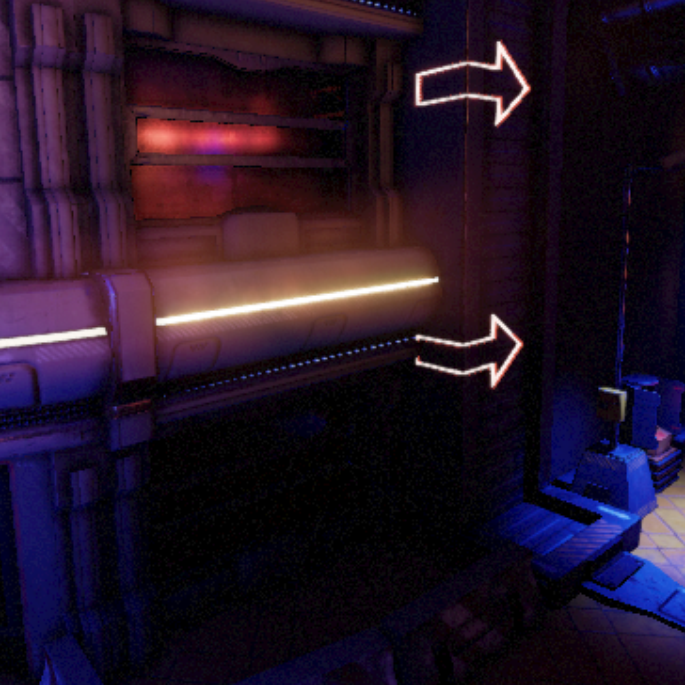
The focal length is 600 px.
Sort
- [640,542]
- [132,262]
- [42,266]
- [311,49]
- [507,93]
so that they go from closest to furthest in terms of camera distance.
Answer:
[42,266], [132,262], [311,49], [507,93], [640,542]

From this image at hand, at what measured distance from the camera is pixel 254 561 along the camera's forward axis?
849cm

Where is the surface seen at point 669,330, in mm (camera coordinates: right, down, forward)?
(7380, -389, 15022)

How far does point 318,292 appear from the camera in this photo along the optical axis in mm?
7385

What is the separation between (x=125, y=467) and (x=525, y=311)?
6.80 meters

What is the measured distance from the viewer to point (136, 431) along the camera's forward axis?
600 centimetres

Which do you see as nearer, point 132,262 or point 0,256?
point 0,256

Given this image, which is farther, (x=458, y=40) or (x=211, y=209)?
(x=458, y=40)

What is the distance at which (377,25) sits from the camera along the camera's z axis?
309 inches

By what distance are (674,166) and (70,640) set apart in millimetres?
10202

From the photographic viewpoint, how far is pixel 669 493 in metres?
12.0

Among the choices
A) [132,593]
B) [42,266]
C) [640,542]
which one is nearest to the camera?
[42,266]

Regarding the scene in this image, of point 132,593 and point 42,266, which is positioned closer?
point 42,266

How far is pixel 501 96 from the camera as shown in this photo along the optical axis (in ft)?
29.6

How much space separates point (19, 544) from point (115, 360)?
2.73 metres

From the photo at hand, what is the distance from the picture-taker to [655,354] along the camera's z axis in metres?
14.7

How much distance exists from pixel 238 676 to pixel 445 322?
17.3ft

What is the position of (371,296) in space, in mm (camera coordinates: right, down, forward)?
(335, -645, 8016)

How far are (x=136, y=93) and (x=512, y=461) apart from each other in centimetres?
818

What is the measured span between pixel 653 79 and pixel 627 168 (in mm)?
2455

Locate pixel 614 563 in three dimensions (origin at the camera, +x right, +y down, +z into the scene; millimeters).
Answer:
(3759, 3068, 9420)

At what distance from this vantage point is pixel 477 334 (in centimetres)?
906

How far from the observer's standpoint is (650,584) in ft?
29.9
